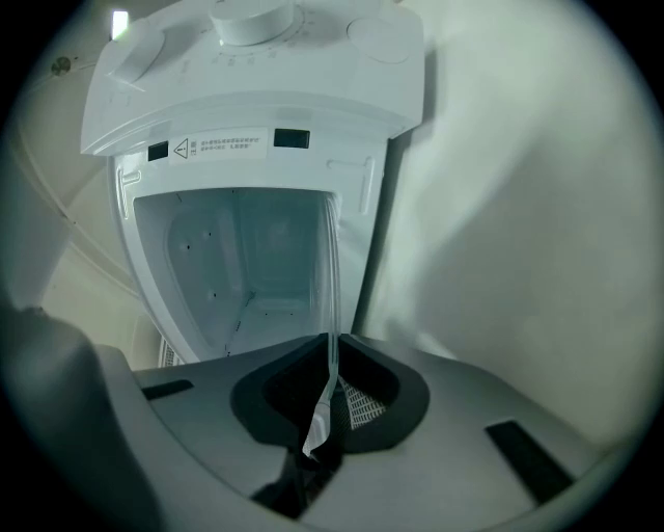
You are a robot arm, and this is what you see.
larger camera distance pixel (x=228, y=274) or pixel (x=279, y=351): Pixel (x=228, y=274)
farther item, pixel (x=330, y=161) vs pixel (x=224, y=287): Pixel (x=224, y=287)
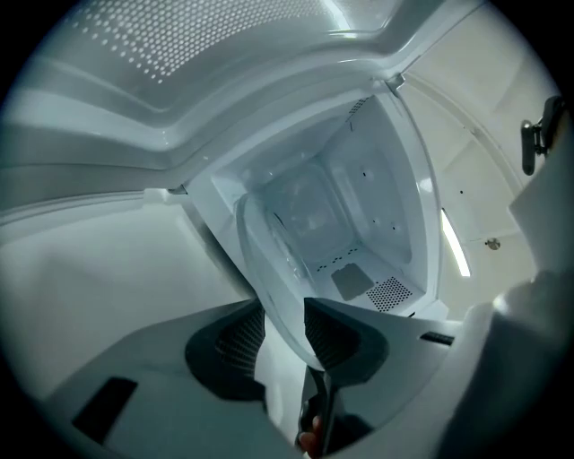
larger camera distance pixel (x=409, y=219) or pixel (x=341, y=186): Pixel (x=341, y=186)
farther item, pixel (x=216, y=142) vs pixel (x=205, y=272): Pixel (x=205, y=272)
